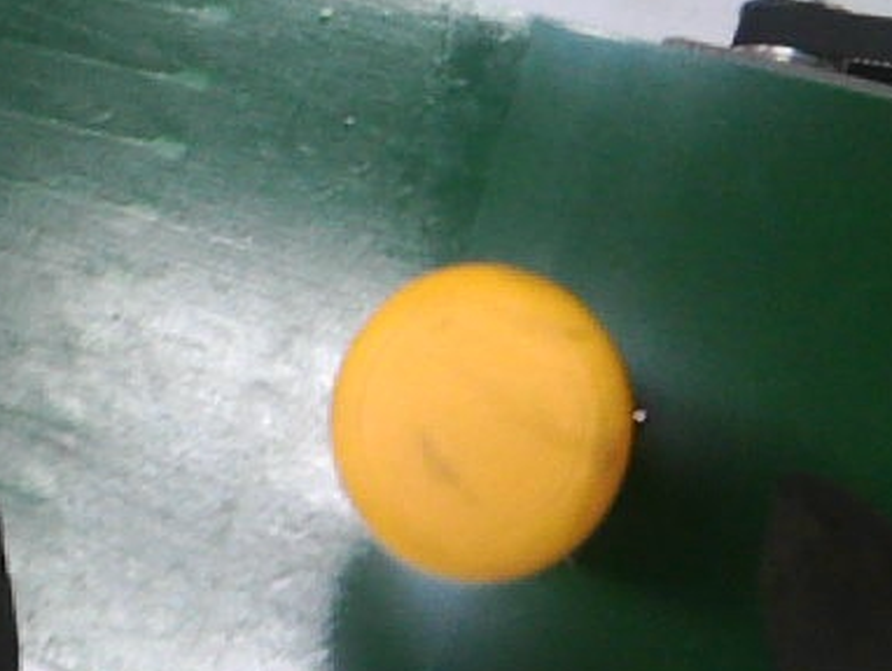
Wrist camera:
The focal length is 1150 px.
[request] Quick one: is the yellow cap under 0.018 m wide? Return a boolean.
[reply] False
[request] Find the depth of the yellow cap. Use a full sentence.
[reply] Measured from the camera, the yellow cap is 0.150 m away.
